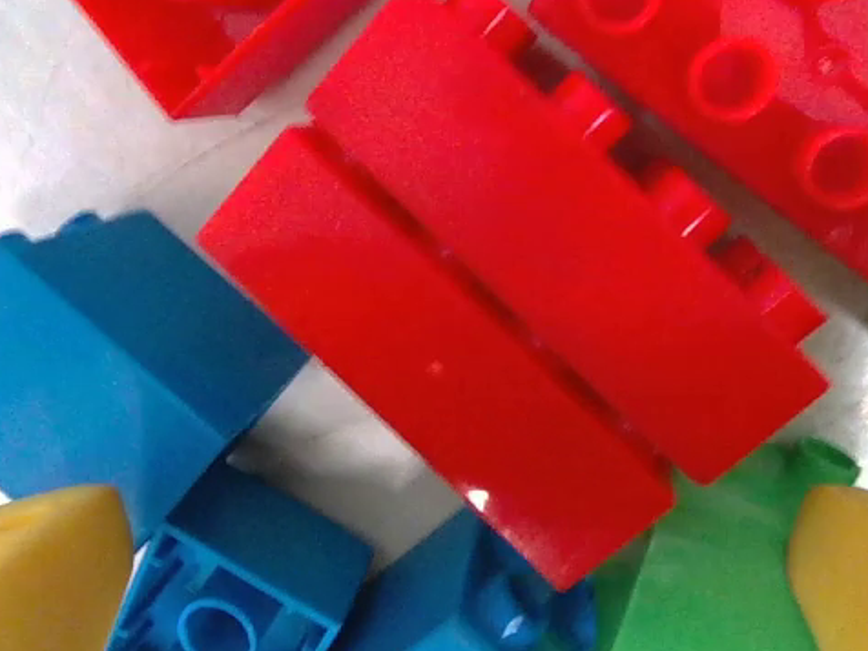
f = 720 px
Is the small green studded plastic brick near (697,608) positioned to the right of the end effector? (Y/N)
Y

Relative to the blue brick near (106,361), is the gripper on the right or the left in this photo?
right

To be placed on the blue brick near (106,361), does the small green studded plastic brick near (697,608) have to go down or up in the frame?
up

